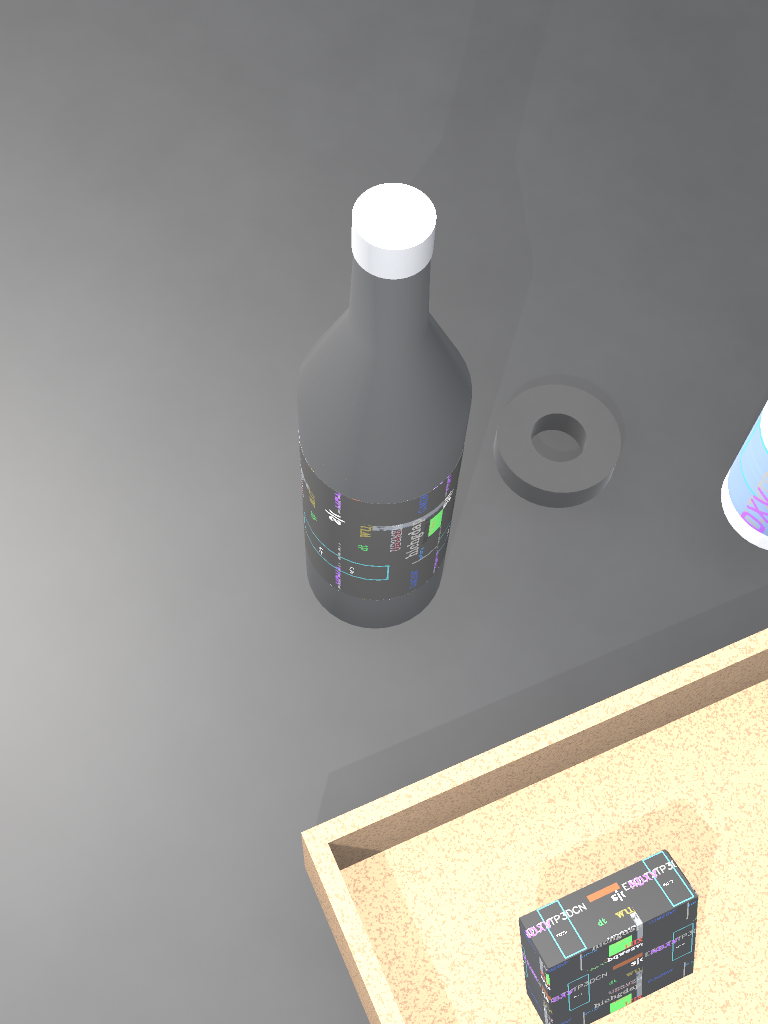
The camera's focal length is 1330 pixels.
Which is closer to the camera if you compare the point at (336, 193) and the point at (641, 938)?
The point at (641, 938), by the look of it.
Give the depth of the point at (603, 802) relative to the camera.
Approximately 682 millimeters.
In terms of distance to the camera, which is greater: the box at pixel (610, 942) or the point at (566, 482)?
Probably the point at (566, 482).
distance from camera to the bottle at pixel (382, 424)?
It's roughly 544 millimeters from the lens.
